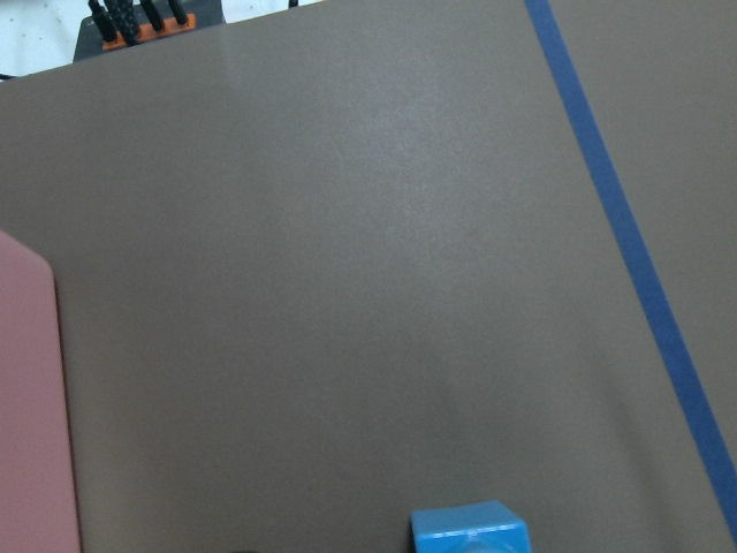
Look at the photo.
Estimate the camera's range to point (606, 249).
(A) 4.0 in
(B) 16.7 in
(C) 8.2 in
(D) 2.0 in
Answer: C
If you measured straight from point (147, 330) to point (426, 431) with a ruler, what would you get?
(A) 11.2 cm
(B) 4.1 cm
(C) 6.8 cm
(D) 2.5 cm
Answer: A
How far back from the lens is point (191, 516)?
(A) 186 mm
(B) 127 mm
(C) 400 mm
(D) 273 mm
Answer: A
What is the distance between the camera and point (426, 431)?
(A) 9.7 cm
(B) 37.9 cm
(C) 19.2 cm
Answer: C
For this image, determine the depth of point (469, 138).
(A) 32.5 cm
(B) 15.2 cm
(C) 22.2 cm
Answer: C
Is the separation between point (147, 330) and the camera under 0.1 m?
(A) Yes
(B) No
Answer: B
